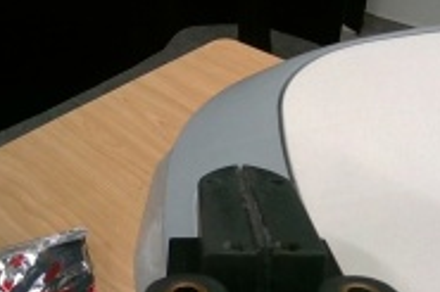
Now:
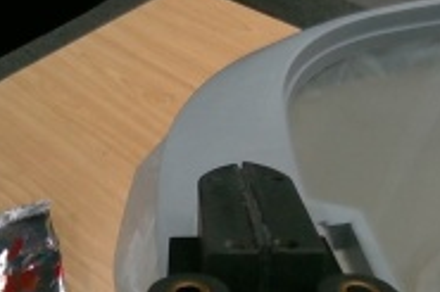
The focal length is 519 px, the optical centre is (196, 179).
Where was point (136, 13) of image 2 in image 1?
[176, 63]
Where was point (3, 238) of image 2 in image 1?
[42, 262]
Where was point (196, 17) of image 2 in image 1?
[231, 67]
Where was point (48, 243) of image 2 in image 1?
[83, 266]
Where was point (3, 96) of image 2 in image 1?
[50, 135]
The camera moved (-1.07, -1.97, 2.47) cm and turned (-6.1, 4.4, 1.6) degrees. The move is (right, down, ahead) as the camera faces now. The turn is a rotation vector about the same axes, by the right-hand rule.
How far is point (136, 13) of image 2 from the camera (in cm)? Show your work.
Match in image 1: (176, 63)
Lens distortion: small
Without the rotation = (176, 63) rotated by (6.1, -4.4, -1.6) degrees = (130, 4)
Parallax in y = 4 − 13 = -9 px, too small to triangulate
Depth by eye ≈ 66.2 cm
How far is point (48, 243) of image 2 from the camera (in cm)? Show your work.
Match in image 1: (83, 266)
Lens distortion: small
Without the rotation = (83, 266) rotated by (6.1, -4.4, -1.6) degrees = (44, 215)
Parallax in y = 215 − 243 = -28 px
Pixels from centre = 215 − 179 = 36 px
Depth = (focal length × move down − pixels from centre × move ahead) / parallax = (519 × (-1.97) − 36 × 2.47) / (-28) = (-1022.43 − 88.92) / (-28) = -1111.35 / (-28) = 39.7 cm
